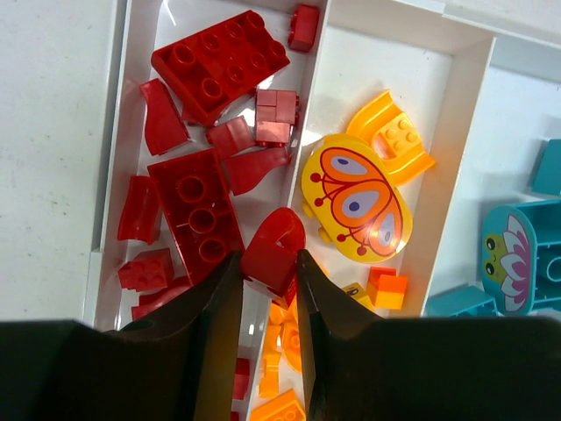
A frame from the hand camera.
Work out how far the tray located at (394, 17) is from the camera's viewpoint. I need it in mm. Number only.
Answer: 175
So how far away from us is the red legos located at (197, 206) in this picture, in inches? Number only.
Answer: 6.3
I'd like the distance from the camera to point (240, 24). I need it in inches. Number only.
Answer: 6.2
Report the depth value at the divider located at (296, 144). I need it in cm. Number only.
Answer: 17.2
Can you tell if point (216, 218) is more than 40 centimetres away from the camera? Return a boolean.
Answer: False
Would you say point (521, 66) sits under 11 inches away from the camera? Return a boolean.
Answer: True
